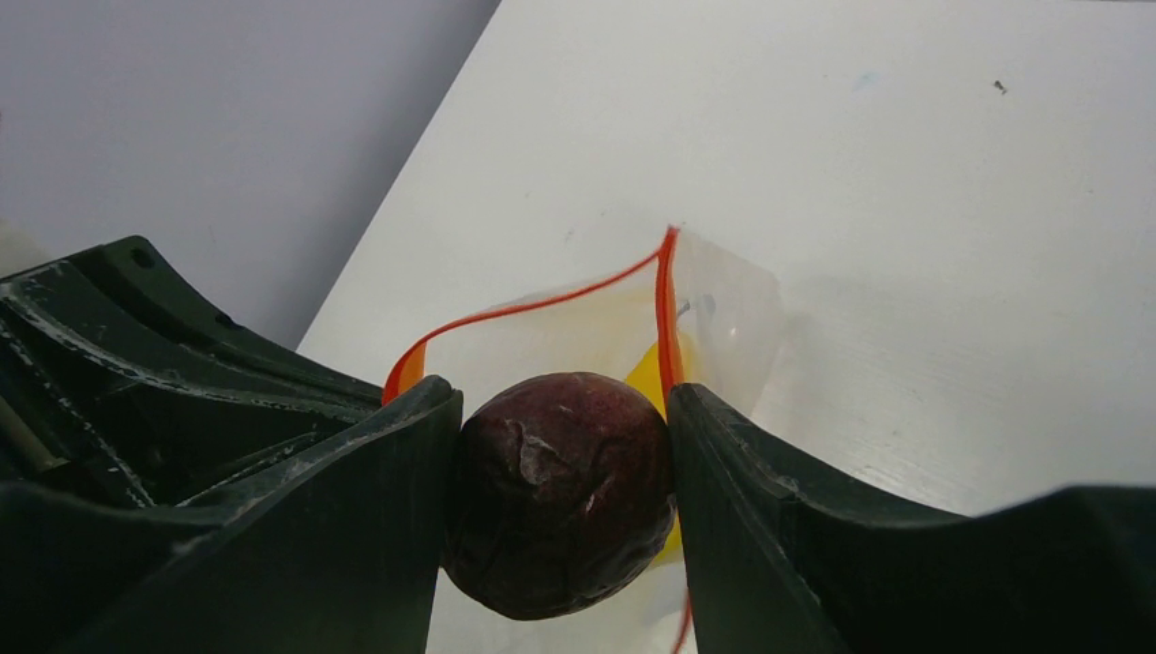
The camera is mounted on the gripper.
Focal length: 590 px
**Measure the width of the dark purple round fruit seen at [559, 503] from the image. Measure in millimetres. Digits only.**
49

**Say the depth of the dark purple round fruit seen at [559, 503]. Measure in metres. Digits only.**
0.118

